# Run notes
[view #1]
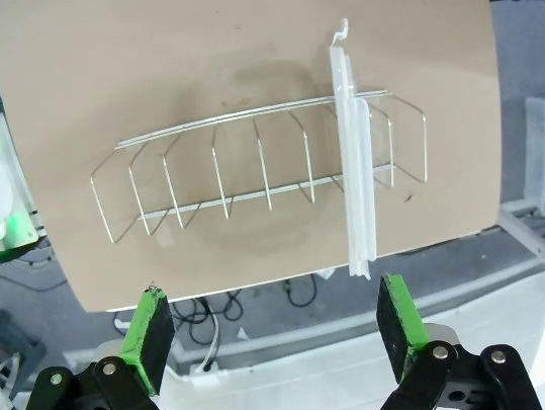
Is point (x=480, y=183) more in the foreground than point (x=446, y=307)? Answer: yep
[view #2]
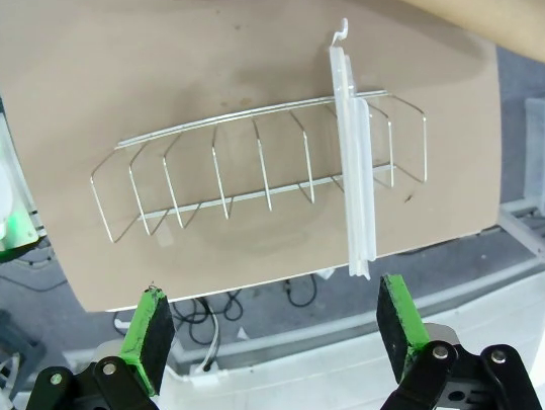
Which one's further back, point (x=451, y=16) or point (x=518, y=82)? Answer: point (x=518, y=82)
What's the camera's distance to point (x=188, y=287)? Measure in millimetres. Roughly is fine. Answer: 450
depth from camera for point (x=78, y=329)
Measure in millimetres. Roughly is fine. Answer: 1577
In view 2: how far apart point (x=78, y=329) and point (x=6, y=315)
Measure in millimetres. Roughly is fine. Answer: 450
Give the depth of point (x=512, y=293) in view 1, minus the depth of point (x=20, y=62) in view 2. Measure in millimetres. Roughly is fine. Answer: 1281
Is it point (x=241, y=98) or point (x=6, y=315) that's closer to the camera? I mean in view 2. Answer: point (x=241, y=98)
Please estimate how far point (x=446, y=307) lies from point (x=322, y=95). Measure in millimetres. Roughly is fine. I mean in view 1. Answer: 1665
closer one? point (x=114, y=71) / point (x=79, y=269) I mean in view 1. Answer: point (x=114, y=71)
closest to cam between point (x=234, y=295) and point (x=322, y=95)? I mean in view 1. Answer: point (x=322, y=95)
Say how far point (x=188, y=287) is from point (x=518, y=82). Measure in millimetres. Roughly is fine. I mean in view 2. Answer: 1569
